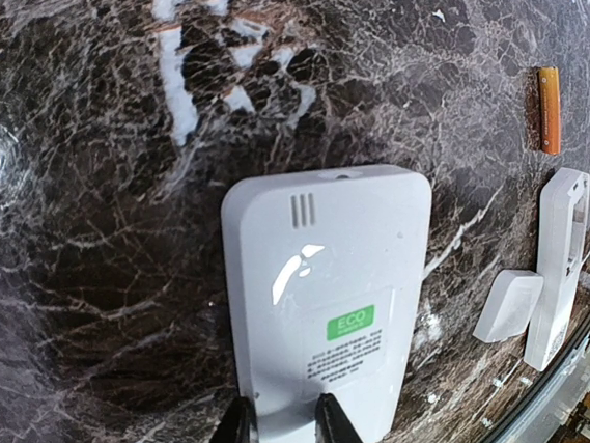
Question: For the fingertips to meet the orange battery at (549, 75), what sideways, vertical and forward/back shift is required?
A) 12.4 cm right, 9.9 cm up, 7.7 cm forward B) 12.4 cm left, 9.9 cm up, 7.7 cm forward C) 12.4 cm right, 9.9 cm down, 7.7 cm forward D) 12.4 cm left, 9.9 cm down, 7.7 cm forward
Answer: A

